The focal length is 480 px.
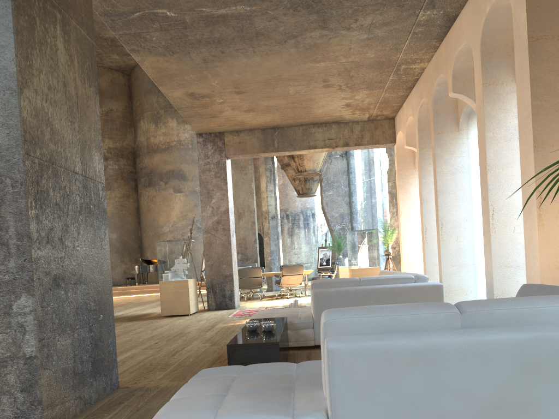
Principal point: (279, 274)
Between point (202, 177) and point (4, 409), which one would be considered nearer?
point (4, 409)

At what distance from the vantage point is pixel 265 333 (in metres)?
3.80

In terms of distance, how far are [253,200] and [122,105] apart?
12443mm

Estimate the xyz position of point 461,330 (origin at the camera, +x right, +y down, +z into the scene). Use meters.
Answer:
(0.66, 0.20, 1.75)

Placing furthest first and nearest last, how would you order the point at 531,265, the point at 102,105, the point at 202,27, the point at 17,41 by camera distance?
the point at 102,105, the point at 202,27, the point at 531,265, the point at 17,41

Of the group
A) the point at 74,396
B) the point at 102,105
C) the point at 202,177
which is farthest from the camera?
the point at 102,105

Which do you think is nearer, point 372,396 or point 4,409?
point 372,396

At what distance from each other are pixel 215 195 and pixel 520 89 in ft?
22.9

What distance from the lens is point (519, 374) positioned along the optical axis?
65.9 inches

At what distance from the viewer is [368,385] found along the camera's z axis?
1.70m

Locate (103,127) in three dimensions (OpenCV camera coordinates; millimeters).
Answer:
(-9001, -7518, 24529)

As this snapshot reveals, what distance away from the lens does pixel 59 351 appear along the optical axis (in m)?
2.98

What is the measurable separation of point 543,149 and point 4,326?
14.6 ft

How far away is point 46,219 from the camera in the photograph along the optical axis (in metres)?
2.92

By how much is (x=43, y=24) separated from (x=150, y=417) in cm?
257

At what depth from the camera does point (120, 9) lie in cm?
533

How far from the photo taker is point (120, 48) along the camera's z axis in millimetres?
22613

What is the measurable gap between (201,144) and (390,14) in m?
5.50

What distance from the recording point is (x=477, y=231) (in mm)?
28317

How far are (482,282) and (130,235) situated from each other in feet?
66.8

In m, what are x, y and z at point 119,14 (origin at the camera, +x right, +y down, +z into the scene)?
(-1.81, -2.94, 5.43)

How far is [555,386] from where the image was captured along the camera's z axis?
1.67 metres
